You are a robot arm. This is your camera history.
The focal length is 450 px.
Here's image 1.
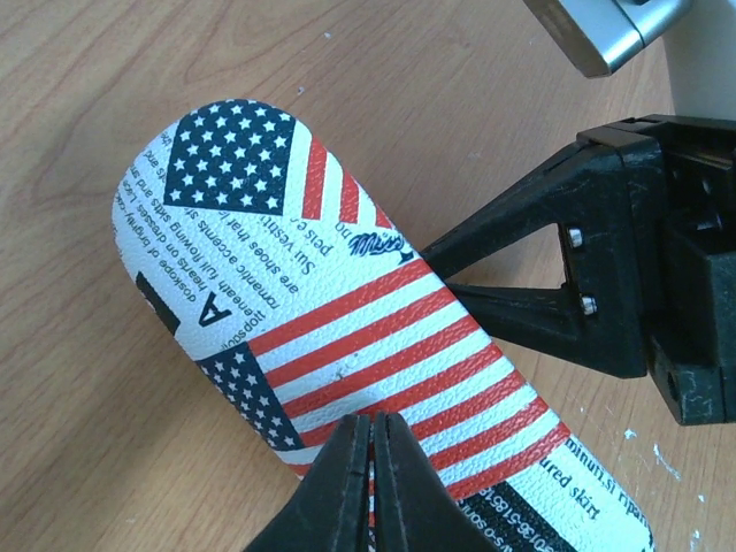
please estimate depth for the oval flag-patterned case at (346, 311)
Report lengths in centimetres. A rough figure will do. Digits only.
9

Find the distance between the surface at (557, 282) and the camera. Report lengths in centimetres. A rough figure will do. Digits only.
21

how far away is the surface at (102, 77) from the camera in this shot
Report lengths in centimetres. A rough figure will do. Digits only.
15

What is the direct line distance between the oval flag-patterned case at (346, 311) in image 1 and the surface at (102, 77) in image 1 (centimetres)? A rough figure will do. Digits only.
13

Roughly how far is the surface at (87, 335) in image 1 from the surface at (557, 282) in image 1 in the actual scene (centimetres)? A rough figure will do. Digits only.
19

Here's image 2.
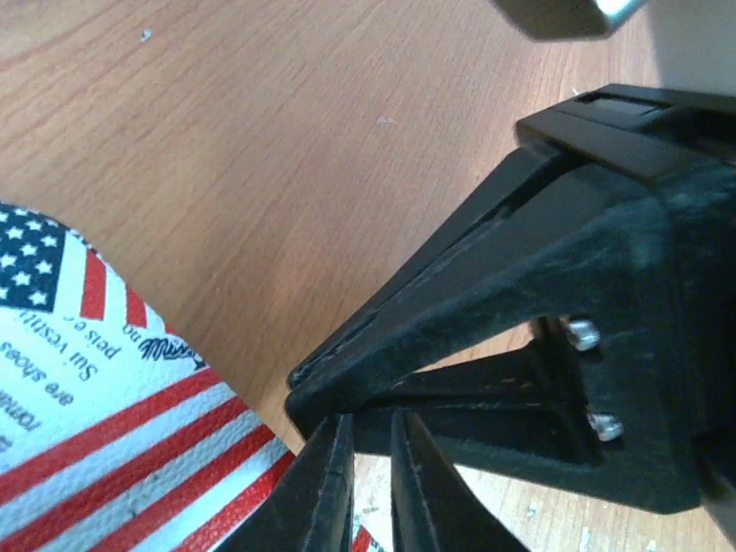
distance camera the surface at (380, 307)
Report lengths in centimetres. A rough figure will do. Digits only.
9

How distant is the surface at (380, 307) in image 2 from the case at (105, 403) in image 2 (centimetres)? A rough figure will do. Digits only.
5

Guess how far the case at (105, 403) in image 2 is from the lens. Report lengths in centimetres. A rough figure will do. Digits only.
7

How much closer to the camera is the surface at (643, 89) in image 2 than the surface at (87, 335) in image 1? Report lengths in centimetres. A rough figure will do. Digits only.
3

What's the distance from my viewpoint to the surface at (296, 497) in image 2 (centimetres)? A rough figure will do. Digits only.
6

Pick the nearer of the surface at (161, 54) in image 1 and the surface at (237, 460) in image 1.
surface at (237, 460) in image 1

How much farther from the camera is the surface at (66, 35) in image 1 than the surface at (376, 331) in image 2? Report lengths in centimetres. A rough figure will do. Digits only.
6

